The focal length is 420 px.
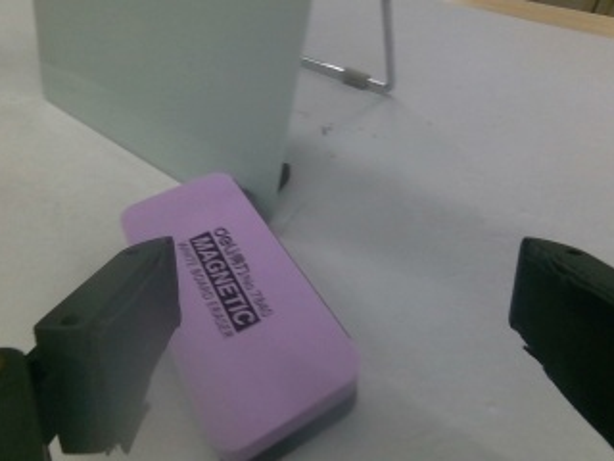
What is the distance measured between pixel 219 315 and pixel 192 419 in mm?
39

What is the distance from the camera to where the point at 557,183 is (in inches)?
8.43

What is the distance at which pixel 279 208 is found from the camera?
20.8cm

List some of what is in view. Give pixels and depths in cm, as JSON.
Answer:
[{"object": "eraser", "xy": [254, 317], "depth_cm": 13.5}]

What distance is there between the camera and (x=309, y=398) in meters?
0.118

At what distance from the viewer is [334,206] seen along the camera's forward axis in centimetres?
20.8

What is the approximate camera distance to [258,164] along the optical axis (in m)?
0.186

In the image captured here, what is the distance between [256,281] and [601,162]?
20.1 centimetres

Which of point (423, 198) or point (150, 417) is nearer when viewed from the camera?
point (150, 417)

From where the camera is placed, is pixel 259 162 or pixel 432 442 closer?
pixel 432 442

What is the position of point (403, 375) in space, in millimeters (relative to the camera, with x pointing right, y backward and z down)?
(35, -150, 52)

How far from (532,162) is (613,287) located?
174 millimetres

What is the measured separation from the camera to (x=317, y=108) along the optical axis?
26.9cm

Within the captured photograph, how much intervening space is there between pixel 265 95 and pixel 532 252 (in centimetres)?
12.0

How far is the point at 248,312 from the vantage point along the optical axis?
5.39 inches

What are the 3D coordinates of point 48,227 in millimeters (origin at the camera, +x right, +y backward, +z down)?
(-128, -205, -1)

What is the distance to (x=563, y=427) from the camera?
13.6 centimetres
